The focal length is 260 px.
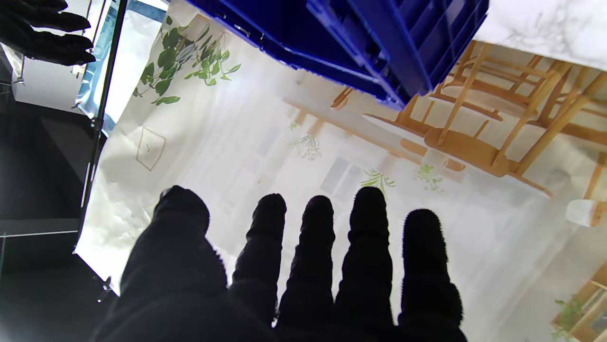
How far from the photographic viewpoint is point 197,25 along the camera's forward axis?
0.842 metres

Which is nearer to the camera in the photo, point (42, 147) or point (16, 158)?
point (16, 158)

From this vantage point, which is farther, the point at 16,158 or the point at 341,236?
the point at 16,158

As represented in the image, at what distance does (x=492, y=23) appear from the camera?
305 millimetres

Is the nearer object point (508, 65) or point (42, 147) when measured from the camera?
point (508, 65)

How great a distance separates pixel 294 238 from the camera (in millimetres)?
661

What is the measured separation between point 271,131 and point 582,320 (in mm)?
787

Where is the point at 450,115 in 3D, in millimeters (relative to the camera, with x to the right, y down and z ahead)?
(350, -152, 593)

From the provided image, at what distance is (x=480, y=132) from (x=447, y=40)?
1.547 ft

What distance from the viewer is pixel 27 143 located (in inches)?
142.04

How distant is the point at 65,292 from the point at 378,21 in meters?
3.771

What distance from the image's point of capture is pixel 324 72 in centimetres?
30.5

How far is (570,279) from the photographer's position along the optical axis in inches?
19.46

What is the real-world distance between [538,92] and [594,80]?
84 millimetres

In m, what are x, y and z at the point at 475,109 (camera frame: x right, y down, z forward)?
(0.393, -0.161, 0.570)

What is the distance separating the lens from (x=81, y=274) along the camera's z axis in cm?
290.0

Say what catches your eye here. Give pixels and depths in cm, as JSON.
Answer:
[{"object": "box", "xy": [379, 37], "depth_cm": 14.5}]

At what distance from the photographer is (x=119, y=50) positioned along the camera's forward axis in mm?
2064
